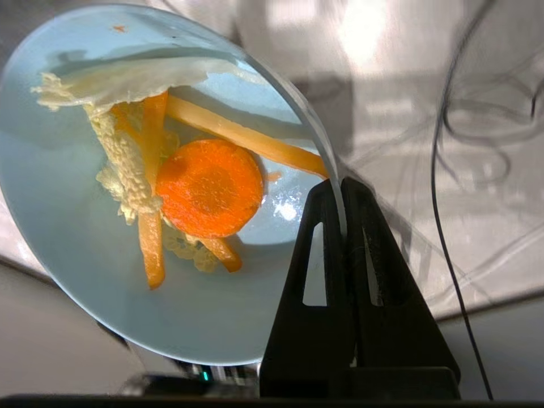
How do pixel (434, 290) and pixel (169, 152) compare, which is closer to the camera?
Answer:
The closer one is pixel (169, 152).
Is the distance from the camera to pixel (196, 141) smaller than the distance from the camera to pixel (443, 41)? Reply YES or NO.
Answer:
YES.
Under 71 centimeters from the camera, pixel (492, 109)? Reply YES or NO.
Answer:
YES.
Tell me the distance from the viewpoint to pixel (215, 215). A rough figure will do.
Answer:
About 12 centimeters from the camera.
